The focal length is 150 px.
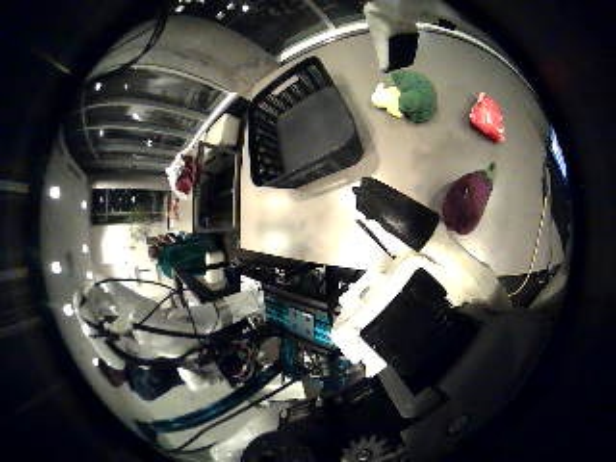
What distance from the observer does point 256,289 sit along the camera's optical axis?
0.485 m

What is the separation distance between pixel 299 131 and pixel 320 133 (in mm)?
89

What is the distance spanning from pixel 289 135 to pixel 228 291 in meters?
0.764

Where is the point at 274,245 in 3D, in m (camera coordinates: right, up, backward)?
(-0.117, -0.066, -0.527)

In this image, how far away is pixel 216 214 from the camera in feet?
6.899

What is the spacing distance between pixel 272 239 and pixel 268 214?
0.096 metres

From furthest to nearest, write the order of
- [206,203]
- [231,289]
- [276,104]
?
[206,203] → [231,289] → [276,104]

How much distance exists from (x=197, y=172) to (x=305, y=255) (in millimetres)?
1418

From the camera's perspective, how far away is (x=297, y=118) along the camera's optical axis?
1.466ft

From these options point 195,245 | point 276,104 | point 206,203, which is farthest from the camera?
point 206,203

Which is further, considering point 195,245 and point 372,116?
point 195,245

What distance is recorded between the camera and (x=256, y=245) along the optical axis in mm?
584

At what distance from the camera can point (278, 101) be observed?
1.366 feet

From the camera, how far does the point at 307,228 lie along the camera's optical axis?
0.446 meters

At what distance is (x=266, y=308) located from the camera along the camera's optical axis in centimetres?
47.3

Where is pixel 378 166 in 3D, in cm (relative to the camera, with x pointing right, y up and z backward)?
(18.1, 15.3, -32.2)

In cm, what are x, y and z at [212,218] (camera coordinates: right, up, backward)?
(-158.2, 15.6, -219.5)

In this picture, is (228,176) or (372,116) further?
(228,176)

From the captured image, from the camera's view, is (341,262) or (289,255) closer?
(341,262)

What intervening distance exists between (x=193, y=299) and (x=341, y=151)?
2.877ft

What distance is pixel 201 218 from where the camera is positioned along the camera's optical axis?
2.289 meters

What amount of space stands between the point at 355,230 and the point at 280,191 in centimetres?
29.3

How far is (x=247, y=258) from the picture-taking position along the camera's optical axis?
1.722 m
